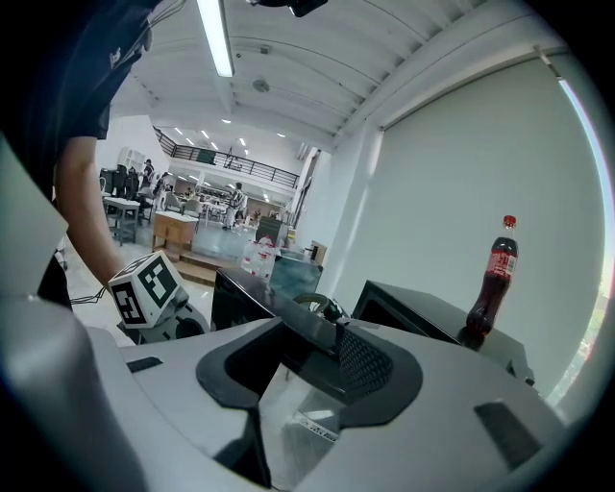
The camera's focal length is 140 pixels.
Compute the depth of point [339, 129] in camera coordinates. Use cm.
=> 195.3 cm.
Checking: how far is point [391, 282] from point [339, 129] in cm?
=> 242.0 cm.
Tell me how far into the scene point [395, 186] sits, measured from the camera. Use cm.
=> 102.0 cm.
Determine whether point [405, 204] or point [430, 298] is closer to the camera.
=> Point [430, 298].
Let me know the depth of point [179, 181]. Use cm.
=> 408.5 cm.
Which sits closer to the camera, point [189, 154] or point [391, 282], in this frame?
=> Point [391, 282].
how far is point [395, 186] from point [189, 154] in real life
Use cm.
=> 694.6 cm.
